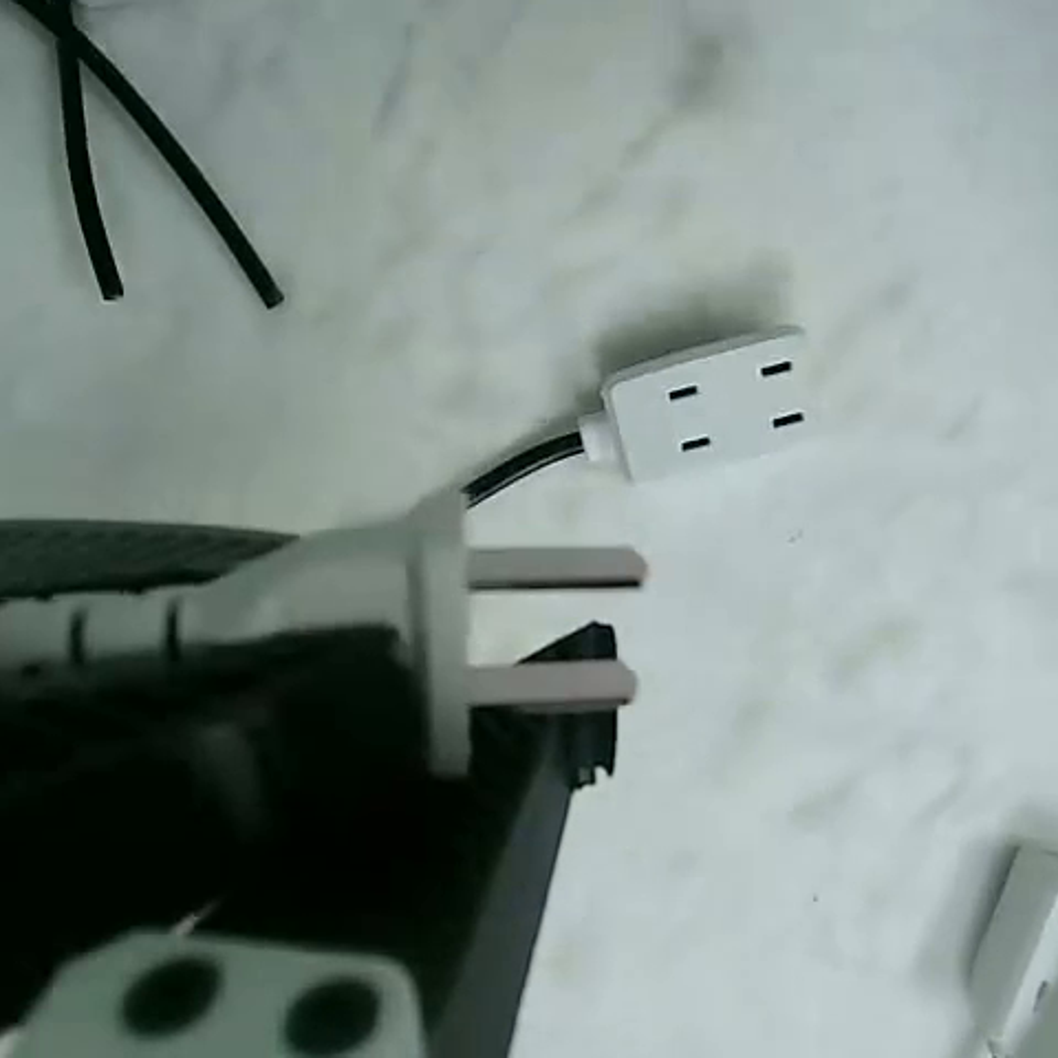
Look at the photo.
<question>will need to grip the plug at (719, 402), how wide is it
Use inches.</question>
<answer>Around 1.1 in</answer>
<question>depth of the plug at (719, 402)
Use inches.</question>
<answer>Around 9.2 in</answer>
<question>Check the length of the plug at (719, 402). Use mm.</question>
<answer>Around 54 mm</answer>
